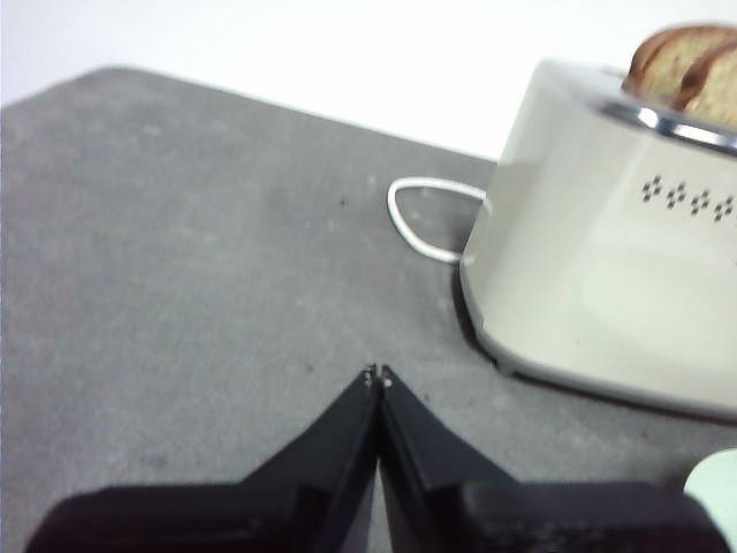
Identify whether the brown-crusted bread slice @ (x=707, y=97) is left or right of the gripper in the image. right
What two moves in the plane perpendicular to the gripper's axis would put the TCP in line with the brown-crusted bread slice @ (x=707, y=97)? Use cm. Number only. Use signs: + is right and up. [20.1, 6.3]
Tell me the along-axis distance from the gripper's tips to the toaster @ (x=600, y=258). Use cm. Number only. 15.9
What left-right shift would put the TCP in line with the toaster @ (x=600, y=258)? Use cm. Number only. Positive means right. 12.3
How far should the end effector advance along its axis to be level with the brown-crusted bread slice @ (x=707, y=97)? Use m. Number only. 0.222
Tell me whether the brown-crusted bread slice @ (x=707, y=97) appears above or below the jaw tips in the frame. above
